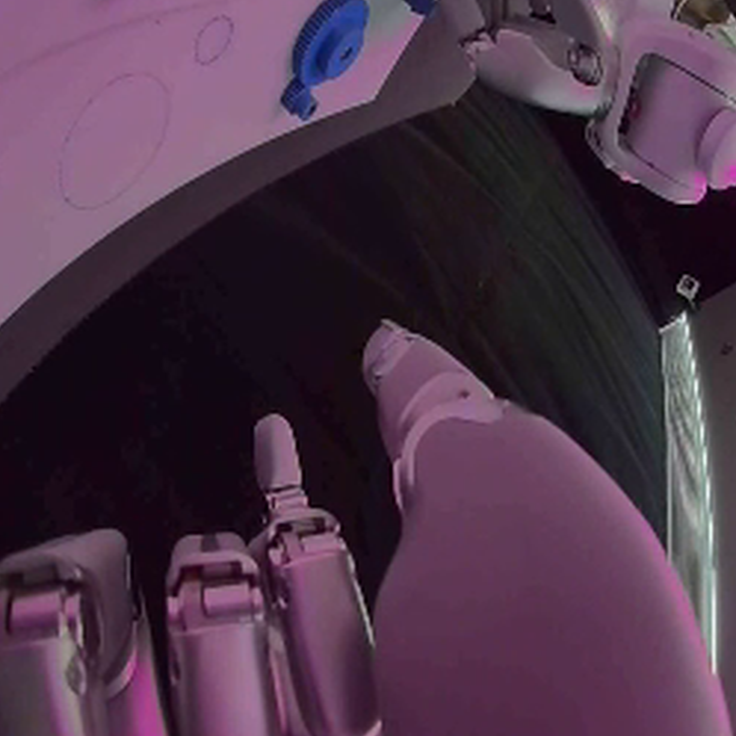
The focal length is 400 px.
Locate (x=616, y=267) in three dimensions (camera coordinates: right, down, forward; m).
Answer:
(1.553, -0.592, 2.272)

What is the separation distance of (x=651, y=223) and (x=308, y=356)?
9.082 feet

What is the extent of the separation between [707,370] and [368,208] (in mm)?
2343

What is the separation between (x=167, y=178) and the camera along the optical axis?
9.21 inches

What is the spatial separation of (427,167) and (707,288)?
254.1cm

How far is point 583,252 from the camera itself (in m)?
1.89

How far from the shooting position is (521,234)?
1437 millimetres

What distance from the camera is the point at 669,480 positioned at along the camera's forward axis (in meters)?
1.72

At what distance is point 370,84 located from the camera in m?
0.39

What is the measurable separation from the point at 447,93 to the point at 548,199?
1.40 metres

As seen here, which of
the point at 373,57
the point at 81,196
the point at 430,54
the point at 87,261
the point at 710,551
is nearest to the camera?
the point at 81,196

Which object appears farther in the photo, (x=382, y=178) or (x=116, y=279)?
(x=382, y=178)

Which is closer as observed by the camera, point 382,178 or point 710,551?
point 382,178

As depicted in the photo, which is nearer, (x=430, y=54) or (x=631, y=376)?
(x=430, y=54)

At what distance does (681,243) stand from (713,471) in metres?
1.45

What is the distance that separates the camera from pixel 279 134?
320mm

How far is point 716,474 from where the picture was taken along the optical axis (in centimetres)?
148.9

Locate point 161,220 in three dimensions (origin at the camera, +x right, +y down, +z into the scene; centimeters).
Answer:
(-15.3, -9.5, 27.9)

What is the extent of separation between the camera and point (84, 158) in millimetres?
160

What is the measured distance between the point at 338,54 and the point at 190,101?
0.10 m

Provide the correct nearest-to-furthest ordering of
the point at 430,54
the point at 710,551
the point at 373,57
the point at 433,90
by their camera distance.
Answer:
the point at 373,57
the point at 430,54
the point at 433,90
the point at 710,551

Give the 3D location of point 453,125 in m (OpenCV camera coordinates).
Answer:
(0.301, -0.736, 1.414)

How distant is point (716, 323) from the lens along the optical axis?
211.7 centimetres
